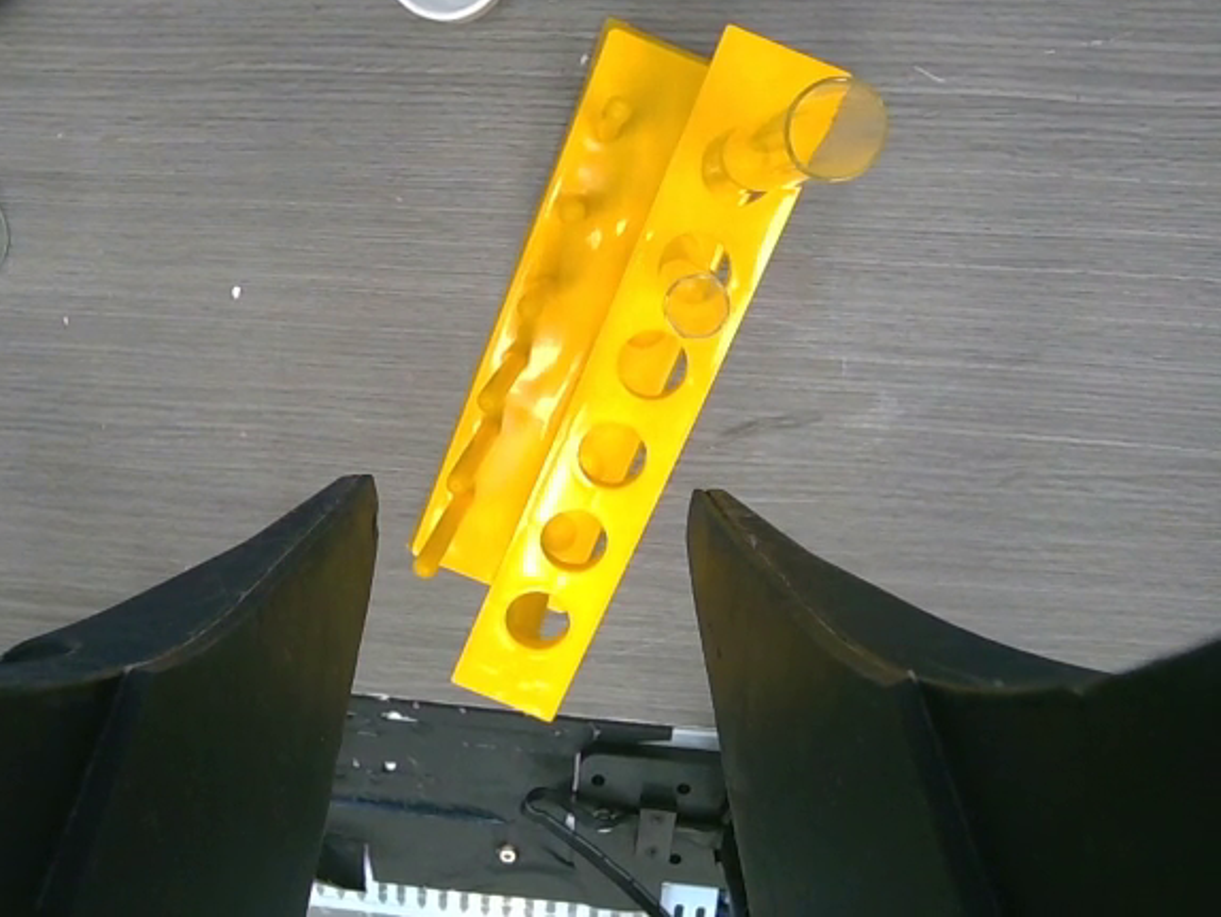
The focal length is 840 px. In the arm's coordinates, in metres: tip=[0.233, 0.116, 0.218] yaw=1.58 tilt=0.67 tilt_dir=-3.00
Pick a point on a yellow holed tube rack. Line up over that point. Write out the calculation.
Yellow holed tube rack: at (690, 156)
Spot straight below the gripper: (572, 386)
Error right in the picture ≈ 0.033 m
Error up in the picture ≈ 0.070 m
Picture right, in the arm's axes = (cos(yaw), sin(yaw)) = (cos(1.58), sin(1.58)) = (-0.009, 1.000)
Picture up, in the arm's axes = (-sin(yaw), cos(yaw)) = (-1.000, -0.009)
Move = error right × picture right + error up × picture up = 0.033 × (-0.009, 1.000) + 0.070 × (-1.000, -0.009) = (-0.070, 0.032) m
Goal = tip + move = (0.233, 0.116) + (-0.070, 0.032) = (0.163, 0.148) m
Length of the move = √((-0.070)² + 0.032²) = 0.077 m
Lined up before the move (within 0.02 m)? 0.077 ≥ 0.02, so no
